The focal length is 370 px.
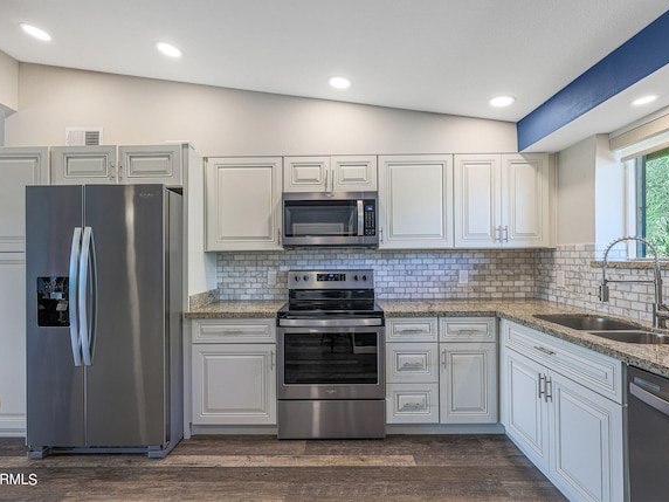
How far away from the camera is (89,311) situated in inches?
90.3

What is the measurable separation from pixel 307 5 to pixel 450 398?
2.59m

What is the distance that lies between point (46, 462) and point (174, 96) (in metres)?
2.75

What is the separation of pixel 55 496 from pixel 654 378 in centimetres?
292

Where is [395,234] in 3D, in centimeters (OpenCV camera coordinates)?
(49, -13, 296)

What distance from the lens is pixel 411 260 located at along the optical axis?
10.6 feet

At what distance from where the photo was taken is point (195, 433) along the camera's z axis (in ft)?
8.77

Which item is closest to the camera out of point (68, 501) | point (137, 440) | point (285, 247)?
point (68, 501)

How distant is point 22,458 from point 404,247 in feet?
9.85

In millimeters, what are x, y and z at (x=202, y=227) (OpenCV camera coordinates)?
(-1046, -187, 2909)

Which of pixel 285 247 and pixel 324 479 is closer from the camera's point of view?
pixel 324 479

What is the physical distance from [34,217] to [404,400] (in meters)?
2.75

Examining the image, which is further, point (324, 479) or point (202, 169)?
point (202, 169)

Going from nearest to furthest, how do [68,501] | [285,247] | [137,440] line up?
1. [68,501]
2. [137,440]
3. [285,247]

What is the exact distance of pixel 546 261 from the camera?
10.1ft

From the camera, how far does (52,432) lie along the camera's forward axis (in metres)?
2.33

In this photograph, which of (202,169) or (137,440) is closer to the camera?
(137,440)

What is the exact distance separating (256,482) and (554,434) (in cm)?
166

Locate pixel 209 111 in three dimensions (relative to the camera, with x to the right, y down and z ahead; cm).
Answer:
(-102, -114, 299)

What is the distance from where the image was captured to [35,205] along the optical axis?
7.65 ft

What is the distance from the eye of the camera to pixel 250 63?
8.31ft

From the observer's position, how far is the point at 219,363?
2623 millimetres

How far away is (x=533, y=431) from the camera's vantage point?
218cm
